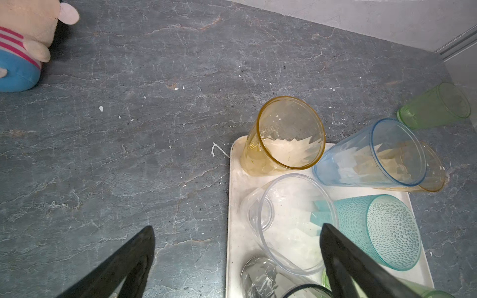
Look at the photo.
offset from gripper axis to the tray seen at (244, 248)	Right: 0 inches, then down: 7 inches.
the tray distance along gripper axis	4 inches.
